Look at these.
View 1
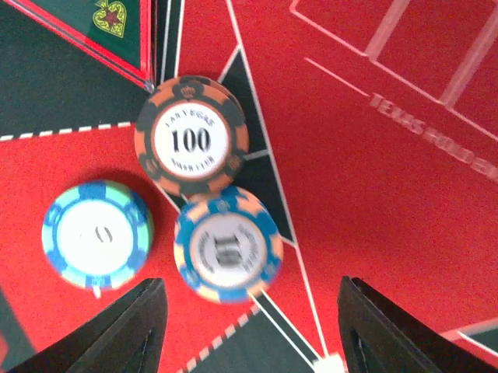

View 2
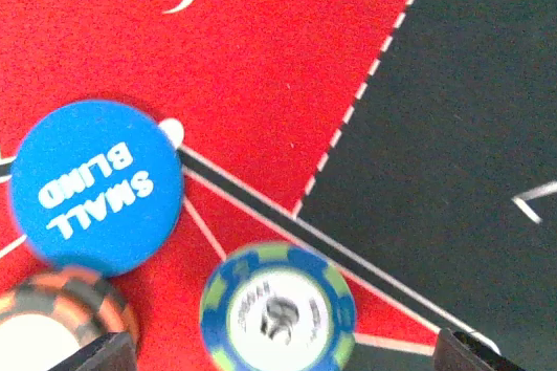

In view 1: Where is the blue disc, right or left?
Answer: left
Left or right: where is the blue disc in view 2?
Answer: left
